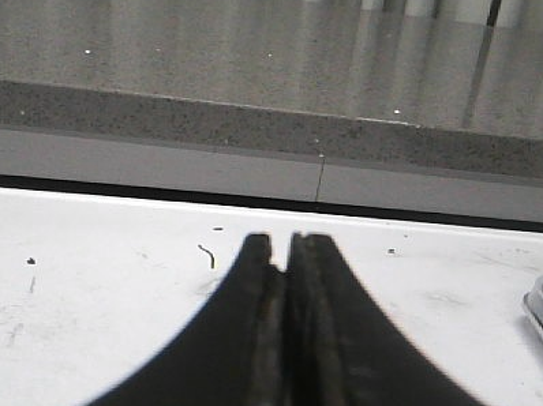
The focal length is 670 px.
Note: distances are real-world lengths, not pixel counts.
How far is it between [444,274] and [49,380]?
1.012 feet

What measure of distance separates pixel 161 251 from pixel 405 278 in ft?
0.63

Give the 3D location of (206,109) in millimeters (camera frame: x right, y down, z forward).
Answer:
(-55, -79, 560)

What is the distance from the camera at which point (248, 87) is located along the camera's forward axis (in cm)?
60.7

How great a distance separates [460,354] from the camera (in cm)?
45.4

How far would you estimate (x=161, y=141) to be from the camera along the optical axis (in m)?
0.57

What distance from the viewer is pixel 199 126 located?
56.9cm

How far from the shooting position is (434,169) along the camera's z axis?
60.7 cm

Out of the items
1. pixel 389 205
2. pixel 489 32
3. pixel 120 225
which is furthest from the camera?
pixel 489 32

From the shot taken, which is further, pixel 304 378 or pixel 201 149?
pixel 201 149

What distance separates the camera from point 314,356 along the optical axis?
0.292 feet

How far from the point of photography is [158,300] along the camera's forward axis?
1.525 feet

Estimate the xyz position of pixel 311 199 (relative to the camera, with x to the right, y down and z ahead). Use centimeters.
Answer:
(3.7, -0.3, 61.9)

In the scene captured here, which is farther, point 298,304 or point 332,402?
point 298,304

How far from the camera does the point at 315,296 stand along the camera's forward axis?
98 millimetres

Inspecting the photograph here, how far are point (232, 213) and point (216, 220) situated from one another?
0.066ft

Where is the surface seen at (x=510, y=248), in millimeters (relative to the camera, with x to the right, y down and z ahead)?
(214, 41, 602)

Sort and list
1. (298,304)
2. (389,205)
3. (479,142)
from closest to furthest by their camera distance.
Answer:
(298,304) → (479,142) → (389,205)

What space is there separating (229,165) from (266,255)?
1.569ft

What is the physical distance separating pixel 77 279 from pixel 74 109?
0.513ft

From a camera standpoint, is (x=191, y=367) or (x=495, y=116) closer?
(x=191, y=367)

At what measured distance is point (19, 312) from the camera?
43.5cm
